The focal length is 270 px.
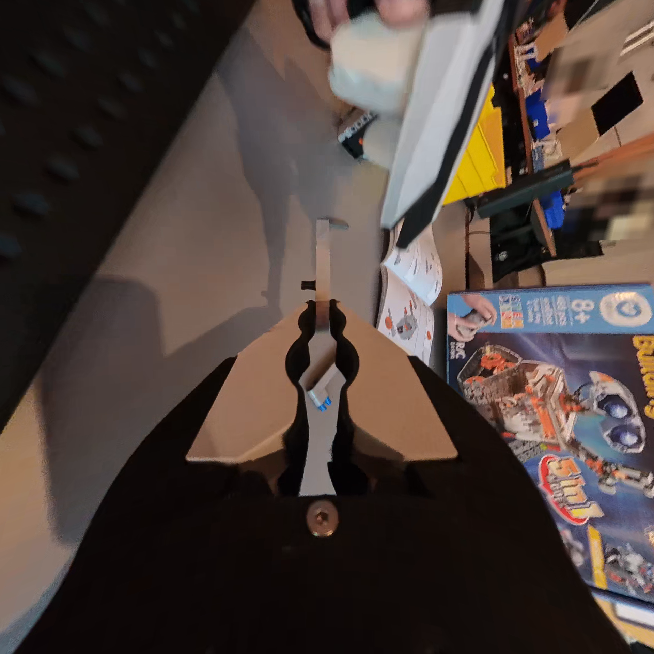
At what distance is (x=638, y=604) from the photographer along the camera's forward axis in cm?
24.3

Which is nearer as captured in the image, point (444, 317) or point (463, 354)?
point (463, 354)

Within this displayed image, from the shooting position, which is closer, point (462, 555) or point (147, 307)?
point (462, 555)

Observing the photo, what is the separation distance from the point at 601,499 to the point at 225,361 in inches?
15.36

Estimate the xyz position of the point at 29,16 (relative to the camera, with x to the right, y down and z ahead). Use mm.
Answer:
(-130, -136, 120)

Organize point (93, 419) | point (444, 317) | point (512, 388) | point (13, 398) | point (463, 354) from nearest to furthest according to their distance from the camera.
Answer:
point (13, 398) → point (93, 419) → point (512, 388) → point (463, 354) → point (444, 317)

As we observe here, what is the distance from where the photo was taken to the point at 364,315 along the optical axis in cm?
29.5

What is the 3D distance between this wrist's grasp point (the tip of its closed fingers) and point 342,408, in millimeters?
84

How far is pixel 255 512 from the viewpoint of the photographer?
0.051m

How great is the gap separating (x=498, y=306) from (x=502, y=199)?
428 mm

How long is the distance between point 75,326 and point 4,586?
4.05 inches

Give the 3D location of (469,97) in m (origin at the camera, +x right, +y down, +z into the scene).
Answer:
(0.070, -0.113, 0.135)

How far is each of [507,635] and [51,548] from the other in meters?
0.168

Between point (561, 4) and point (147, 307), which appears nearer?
point (147, 307)

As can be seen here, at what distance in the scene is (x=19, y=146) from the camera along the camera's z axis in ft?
0.365

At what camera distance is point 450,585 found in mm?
42

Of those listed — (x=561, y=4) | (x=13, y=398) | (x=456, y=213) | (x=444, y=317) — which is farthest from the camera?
(x=561, y=4)

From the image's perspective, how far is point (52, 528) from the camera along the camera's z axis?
0.116 meters

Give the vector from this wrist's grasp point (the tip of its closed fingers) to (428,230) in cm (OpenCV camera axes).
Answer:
(16.3, -14.0, 28.3)

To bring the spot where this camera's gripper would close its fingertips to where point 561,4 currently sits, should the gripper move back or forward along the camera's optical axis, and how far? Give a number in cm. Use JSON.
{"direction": "forward", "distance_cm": 266.1}

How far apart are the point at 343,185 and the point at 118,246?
0.231 meters

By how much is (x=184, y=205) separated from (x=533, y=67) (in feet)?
13.087

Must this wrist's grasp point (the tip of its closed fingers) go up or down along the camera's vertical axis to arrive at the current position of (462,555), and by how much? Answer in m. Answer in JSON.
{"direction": "down", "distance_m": 0.051}

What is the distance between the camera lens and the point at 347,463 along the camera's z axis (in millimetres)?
235

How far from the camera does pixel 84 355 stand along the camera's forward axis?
0.132 meters

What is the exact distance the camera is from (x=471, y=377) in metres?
0.356

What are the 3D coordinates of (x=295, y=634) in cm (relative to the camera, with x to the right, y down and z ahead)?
(-0.4, 4.3, 3.8)
